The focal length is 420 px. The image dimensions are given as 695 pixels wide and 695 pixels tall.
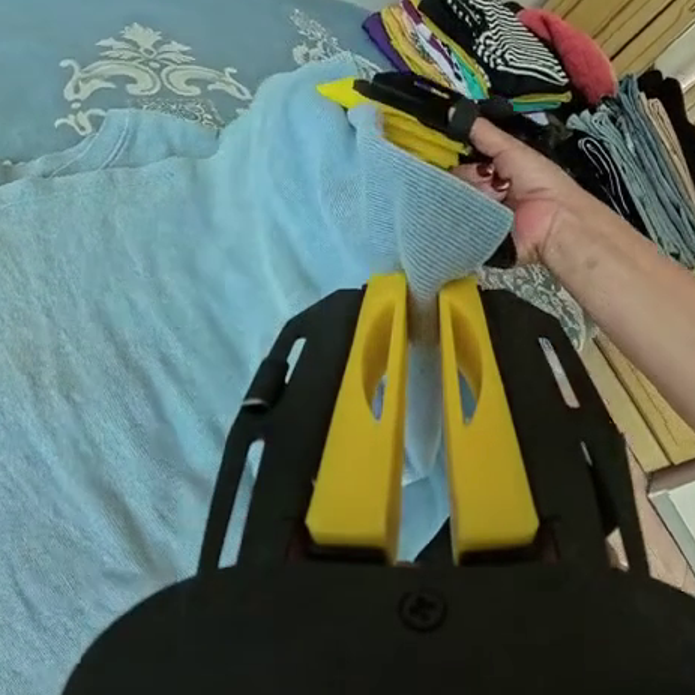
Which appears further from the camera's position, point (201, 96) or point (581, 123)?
point (581, 123)

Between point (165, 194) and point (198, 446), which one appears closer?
point (198, 446)

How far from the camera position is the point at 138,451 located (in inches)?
11.81

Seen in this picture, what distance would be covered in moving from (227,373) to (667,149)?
0.92 m

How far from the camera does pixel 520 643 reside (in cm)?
4.5

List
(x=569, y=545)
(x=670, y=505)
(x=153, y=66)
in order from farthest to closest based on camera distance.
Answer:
1. (x=670, y=505)
2. (x=153, y=66)
3. (x=569, y=545)

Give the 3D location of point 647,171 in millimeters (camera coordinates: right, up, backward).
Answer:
(635, 365, -690)

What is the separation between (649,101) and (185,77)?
90.2cm

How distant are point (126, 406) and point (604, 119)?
1.00 m

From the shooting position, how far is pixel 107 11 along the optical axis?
496mm

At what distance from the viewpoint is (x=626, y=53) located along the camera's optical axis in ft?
3.79

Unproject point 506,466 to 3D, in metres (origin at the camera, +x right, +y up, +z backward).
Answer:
(0.028, -0.022, -0.072)

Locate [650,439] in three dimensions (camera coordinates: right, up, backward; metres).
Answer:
(1.535, -0.527, -1.790)

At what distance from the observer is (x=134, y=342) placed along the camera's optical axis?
1.119 feet

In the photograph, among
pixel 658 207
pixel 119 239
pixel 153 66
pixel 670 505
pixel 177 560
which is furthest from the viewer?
pixel 670 505

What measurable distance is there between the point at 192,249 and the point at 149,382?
154 mm

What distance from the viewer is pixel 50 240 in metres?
0.34

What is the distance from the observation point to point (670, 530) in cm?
176.2

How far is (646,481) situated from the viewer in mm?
1855

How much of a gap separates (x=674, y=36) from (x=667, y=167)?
41.47 inches

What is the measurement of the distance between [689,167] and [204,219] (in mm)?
927

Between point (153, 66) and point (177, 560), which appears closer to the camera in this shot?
point (177, 560)

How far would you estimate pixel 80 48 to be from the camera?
446 millimetres
